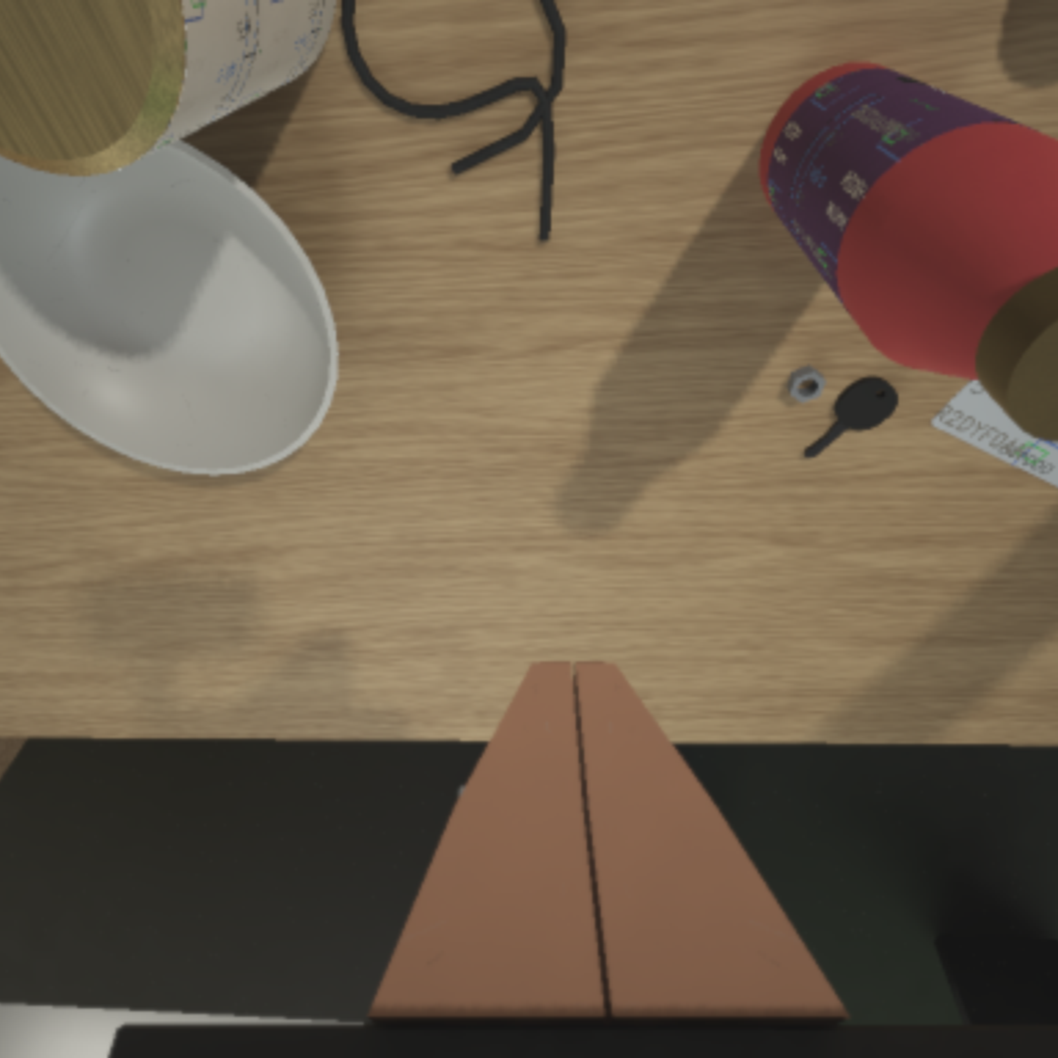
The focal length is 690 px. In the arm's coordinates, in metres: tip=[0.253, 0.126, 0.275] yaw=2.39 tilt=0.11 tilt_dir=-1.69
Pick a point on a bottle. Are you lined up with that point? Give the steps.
Bottle: at (979, 252)
Going straight down, the gripper lands at: (571, 254)
Gap right in the picture ≈ 0.076 m
Gap up in the picture ≈ 0.048 m
Picture right, in the arm's axes = (cos(yaw), sin(yaw)) = (cos(2.39), sin(2.39)) = (-0.731, 0.683)
Picture up, in the arm's axes = (-sin(yaw), cos(yaw)) = (-0.683, -0.731)
Move = gap right · picture right + gap up · picture up = 0.076 · (-0.731, 0.683) + 0.048 · (-0.683, -0.731) = (-0.088, 0.017) m
Goal = tip + move = (0.253, 0.126) + (-0.088, 0.017) = (0.165, 0.143) m
Distance to move = √((-0.088)² + 0.017²) = 0.090 m
Lined up (within 0.02 m)? 0.090 ≥ 0.02, so no
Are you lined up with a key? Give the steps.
Key: at (858, 411)
Going straight down, the gripper lands at: (571, 254)
Gap right in the picture ≈ 0.129 m
Gap up in the picture ≈ -0.064 m
Picture right, in the arm's axes = (cos(yaw), sin(yaw)) = (cos(2.39), sin(2.39)) = (-0.731, 0.683)
Picture up, in the arm's axes = (-sin(yaw), cos(yaw)) = (-0.683, -0.731)
Move = gap right · picture right + gap up · picture up = 0.129 · (-0.731, 0.683) + (-0.064) · (-0.683, -0.731) = (-0.051, 0.135) m
Goal = tip + move = (0.253, 0.126) + (-0.051, 0.135) = (0.202, 0.261) m
Distance to move = √((-0.051)² + 0.135²) = 0.144 m
Lined up (within 0.02 m)? 0.144 ≥ 0.02, so no
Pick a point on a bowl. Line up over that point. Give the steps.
Bowl: at (150, 307)
Going straight down, the gripper lands at: (571, 254)
Gap right in the picture ≈ -0.177 m
Gap up in the picture ≈ -0.024 m
Picture right, in the arm's axes = (cos(yaw), sin(yaw)) = (cos(2.39), sin(2.39)) = (-0.731, 0.683)
Picture up, in the arm's axes = (-sin(yaw), cos(yaw)) = (-0.683, -0.731)
Move = gap right · picture right + gap up · picture up = -0.177 · (-0.731, 0.683) + (-0.024) · (-0.683, -0.731) = (0.146, -0.103) m
Goal = tip + move = (0.253, 0.126) + (0.146, -0.103) = (0.399, 0.023) m
Distance to move = √(0.146² + (-0.103)²) = 0.179 m
Already lined up (within 0.02 m)? 0.179 ≥ 0.02, so no
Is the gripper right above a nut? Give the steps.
Nut: at (805, 376)
Going straight down, the gripper lands at: (571, 254)
Gap right in the picture ≈ 0.100 m
Gap up in the picture ≈ -0.046 m
Picture right, in the arm's axes = (cos(yaw), sin(yaw)) = (cos(2.39), sin(2.39)) = (-0.731, 0.683)
Picture up, in the arm's axes = (-sin(yaw), cos(yaw)) = (-0.683, -0.731)
Move = gap right · picture right + gap up · picture up = 0.100 · (-0.731, 0.683) + (-0.046) · (-0.683, -0.731) = (-0.042, 0.102) m
Goal = tip + move = (0.253, 0.126) + (-0.042, 0.102) = (0.211, 0.228) m
Distance to move = √((-0.042)² + 0.102²) = 0.110 m
Lined up (within 0.02 m)? 0.110 ≥ 0.02, so no
